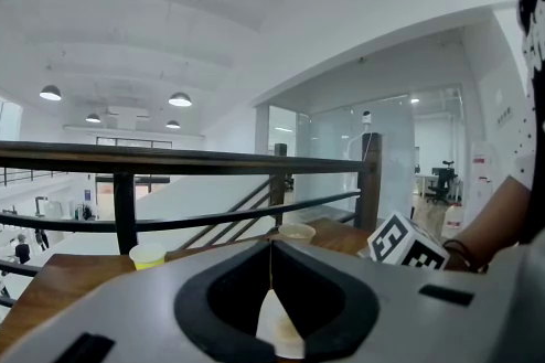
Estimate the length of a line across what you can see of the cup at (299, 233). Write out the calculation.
Real span: about 11.5 cm
Endpoints: (278, 229), (313, 236)
Apparent span = sqrt((313 - 278)^2 + (236 - 229)^2) = 36 px
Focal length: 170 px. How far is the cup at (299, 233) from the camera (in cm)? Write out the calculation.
Depth = focal length * real span / apparent span = 170 * 11.5 / 36 = 54.3 cm
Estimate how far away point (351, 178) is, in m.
3.249
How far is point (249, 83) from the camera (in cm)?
323.3
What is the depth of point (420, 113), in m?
2.447
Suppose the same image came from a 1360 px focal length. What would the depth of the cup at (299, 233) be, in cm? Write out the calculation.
Depth = focal length * real span / apparent span = 1360 * 11.5 / 36 = 434.4 cm
